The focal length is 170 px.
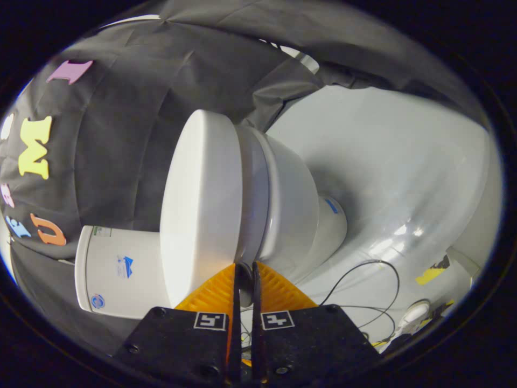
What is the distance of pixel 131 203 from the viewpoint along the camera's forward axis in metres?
0.85

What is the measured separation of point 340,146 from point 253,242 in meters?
0.53

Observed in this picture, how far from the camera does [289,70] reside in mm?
673

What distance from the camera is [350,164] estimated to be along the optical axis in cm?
48.4

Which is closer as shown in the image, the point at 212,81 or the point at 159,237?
the point at 159,237

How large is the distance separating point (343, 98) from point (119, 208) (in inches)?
52.98

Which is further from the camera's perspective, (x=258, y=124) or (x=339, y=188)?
(x=258, y=124)

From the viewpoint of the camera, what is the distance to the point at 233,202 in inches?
4.98

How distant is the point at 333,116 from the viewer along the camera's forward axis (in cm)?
56.0

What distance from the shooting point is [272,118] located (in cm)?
89.1

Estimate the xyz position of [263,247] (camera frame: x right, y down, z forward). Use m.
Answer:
(0.005, 0.051, 0.139)

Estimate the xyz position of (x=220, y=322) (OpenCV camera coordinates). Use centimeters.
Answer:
(-1.6, 6.9, 5.7)

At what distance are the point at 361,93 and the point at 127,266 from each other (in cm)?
104.1

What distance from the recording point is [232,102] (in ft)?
2.56

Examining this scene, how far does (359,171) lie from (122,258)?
76.7cm

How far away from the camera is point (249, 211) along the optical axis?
136 millimetres

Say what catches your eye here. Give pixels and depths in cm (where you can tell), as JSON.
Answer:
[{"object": "tank", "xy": [113, 272], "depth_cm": 29.8}, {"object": "toilet lid", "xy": [199, 207]}, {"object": "bowl", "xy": [288, 205]}]

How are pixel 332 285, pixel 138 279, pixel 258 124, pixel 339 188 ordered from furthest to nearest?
pixel 258 124, pixel 339 188, pixel 332 285, pixel 138 279
